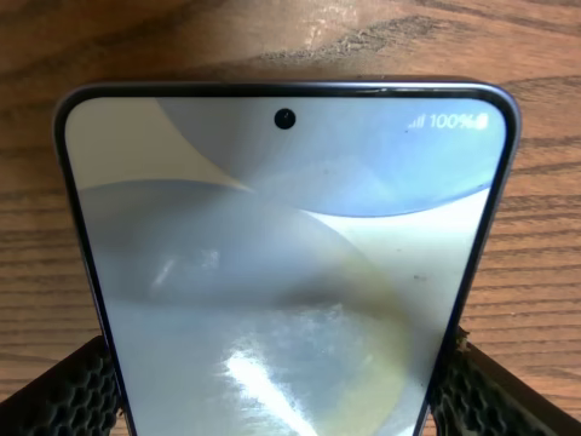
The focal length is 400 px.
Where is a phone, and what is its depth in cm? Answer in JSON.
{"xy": [285, 201], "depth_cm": 6.9}
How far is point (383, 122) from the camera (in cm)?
6.2
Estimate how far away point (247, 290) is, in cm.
7.9
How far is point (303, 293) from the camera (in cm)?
7.9
